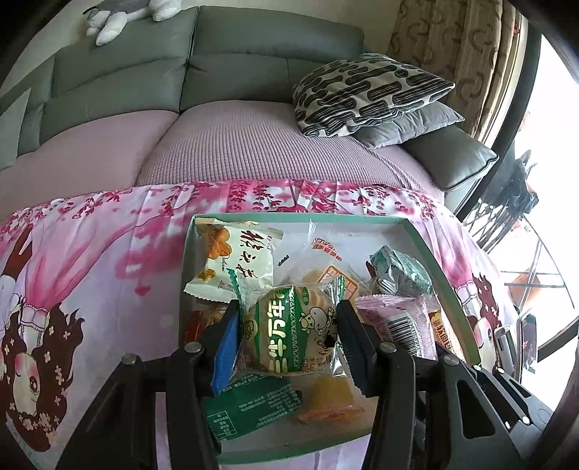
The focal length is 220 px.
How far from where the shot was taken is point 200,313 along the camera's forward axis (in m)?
0.152

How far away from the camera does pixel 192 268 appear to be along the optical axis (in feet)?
0.640

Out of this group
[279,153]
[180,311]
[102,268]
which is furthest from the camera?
[279,153]

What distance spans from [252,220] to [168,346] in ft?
0.515

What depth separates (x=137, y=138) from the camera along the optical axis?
43.7cm

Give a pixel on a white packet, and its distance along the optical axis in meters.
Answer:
(239, 264), 0.165 meters

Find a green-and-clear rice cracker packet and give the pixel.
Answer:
(290, 325)

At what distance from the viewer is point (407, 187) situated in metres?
0.478

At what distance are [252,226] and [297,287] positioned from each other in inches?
3.95

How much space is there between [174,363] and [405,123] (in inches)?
26.25

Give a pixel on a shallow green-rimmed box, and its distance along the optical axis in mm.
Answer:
(297, 216), 256 mm

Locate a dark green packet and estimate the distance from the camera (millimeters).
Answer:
(250, 401), 124 millimeters

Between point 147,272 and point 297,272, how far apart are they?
156 millimetres

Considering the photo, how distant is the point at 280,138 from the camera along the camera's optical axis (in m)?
0.432

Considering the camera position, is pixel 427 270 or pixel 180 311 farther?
pixel 427 270

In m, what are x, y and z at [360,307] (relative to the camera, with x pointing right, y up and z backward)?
(0.046, -0.037, -0.132)

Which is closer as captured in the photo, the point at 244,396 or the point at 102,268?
the point at 244,396

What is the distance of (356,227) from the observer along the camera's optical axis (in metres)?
0.282

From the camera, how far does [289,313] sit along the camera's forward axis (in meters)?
0.107

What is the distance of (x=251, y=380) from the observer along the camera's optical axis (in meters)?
0.134

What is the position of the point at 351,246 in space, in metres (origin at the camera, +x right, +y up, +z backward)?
(0.078, 0.003, -0.268)
